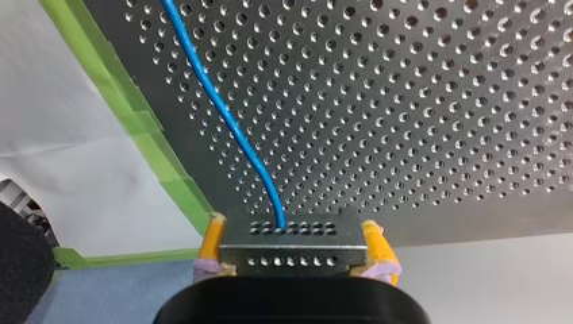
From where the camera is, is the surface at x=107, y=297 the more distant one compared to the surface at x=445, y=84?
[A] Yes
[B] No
[A]

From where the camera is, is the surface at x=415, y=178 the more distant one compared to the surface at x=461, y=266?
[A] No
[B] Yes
[A]

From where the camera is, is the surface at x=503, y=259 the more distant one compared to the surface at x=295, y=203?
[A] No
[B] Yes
[B]

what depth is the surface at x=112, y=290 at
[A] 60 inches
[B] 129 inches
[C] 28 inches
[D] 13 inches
[C]

